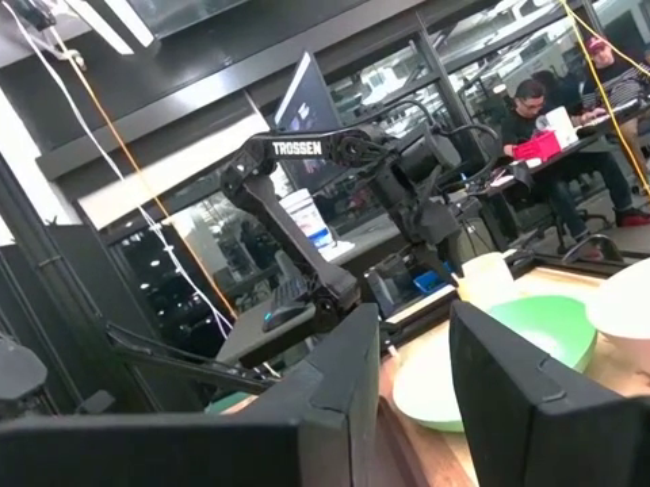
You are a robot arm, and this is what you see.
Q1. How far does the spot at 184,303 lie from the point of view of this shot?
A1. I'd say 3.66 m.

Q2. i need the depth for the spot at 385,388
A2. 0.66 m, roughly.

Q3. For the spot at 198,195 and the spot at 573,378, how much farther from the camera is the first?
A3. Approximately 3.63 m.

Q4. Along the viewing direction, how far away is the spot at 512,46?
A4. 3.66 m or so.

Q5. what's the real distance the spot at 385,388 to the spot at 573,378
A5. 0.64 m

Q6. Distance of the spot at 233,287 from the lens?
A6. About 3.63 m from the camera.

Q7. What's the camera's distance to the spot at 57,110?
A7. 3.65 m or so.

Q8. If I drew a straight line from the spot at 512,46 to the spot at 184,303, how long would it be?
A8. My estimate is 3.54 m.

